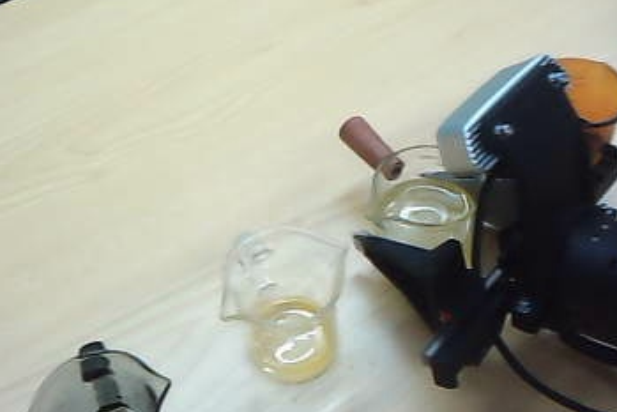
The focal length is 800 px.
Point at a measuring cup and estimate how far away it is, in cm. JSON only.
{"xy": [281, 271], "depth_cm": 47.2}
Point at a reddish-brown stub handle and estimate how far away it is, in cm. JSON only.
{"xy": [356, 133], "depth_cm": 48.1}
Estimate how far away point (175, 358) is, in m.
0.441
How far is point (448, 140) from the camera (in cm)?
34.7
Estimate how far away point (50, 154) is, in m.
0.557
